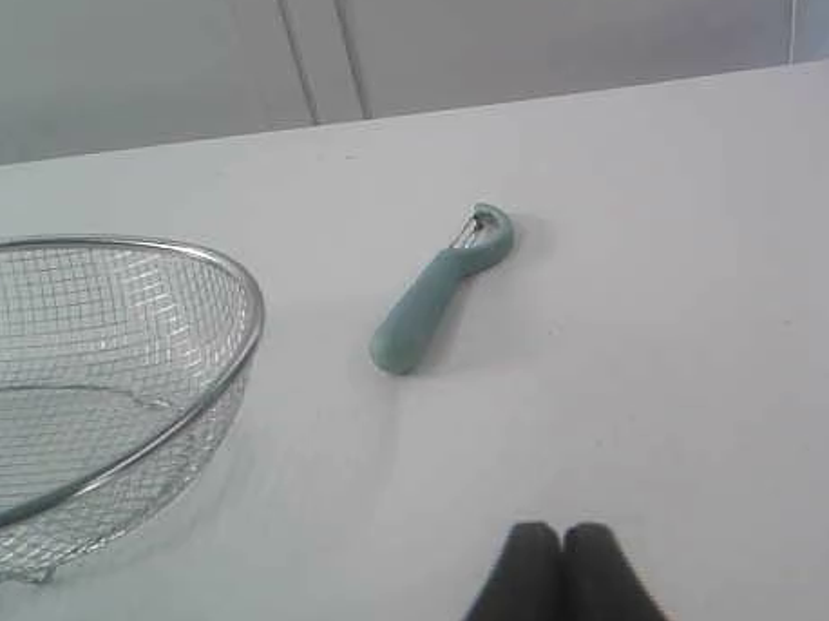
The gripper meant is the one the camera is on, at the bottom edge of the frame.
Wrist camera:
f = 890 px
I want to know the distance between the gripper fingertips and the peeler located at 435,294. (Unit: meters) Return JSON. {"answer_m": 0.356}
